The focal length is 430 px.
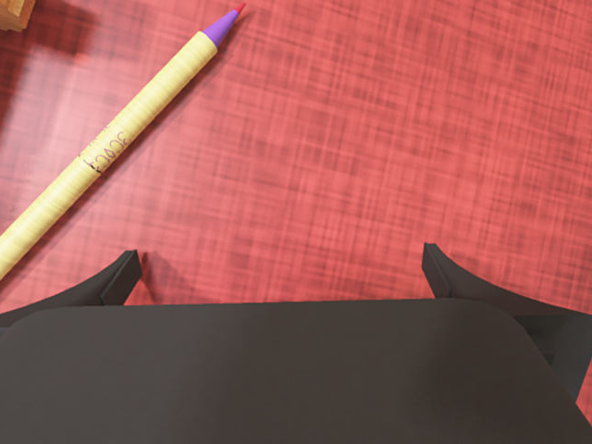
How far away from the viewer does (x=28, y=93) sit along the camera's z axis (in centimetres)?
14.4

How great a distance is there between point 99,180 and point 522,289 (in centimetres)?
17.4

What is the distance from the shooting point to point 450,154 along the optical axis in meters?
0.17

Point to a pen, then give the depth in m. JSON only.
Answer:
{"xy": [78, 177], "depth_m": 0.140}

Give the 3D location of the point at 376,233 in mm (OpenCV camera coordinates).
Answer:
(32, 5, 168)

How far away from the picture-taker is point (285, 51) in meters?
0.16

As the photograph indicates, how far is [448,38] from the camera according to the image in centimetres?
17.2

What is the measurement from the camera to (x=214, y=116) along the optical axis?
156mm

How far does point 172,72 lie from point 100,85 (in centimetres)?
2.6

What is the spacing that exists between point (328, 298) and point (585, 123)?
0.454 ft

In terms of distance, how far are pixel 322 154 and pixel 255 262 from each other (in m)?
0.05

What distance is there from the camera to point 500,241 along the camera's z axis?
17.9 centimetres

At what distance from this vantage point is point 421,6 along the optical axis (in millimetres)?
170

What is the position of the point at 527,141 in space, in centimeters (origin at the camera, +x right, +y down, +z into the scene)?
(10.0, -3.4, 18.0)

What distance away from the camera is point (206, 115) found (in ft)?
0.51
